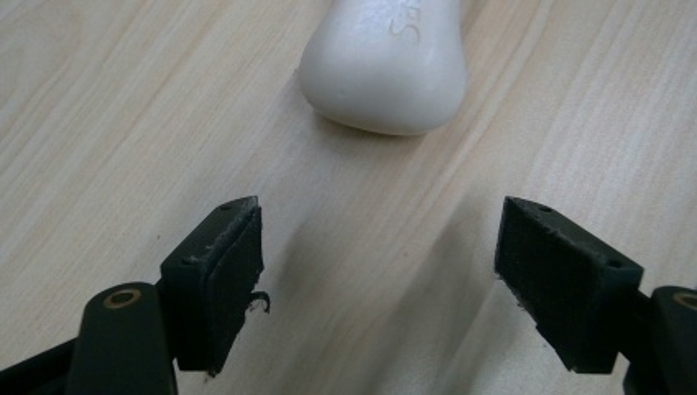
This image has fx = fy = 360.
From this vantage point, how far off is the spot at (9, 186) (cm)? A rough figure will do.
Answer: 13 cm
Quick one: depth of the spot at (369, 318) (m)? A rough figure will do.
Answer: 0.12 m
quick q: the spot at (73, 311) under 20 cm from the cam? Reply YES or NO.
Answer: YES
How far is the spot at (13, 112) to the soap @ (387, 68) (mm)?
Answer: 145 mm
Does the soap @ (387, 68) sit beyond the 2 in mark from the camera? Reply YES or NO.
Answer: YES
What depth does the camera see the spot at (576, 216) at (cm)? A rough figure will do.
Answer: 12 cm
